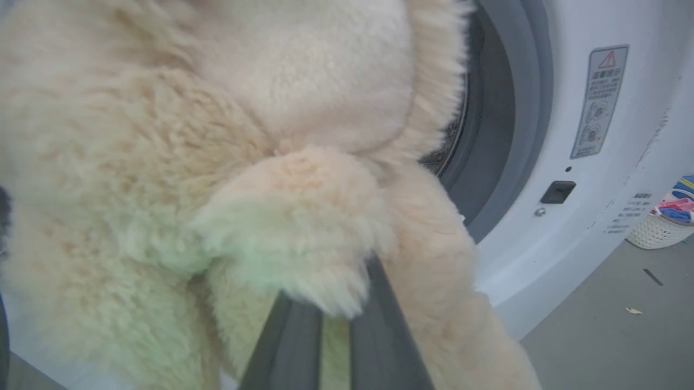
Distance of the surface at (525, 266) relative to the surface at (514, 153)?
around 14.6 cm

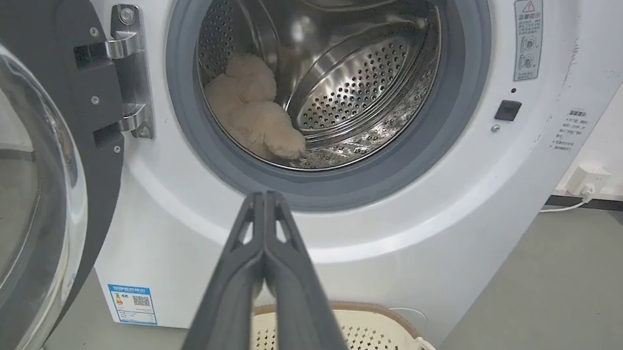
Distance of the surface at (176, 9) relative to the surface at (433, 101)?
around 31.2 cm

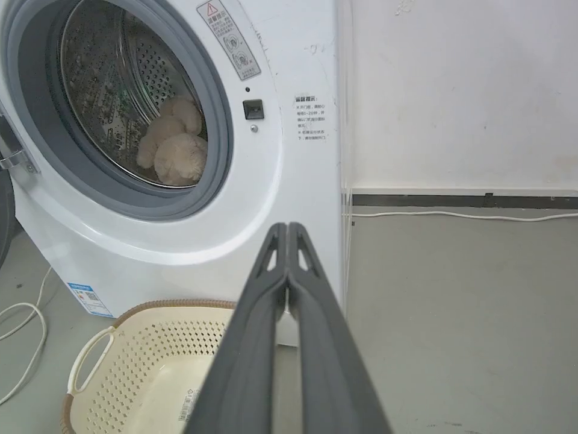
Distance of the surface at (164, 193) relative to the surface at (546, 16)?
around 87.4 cm

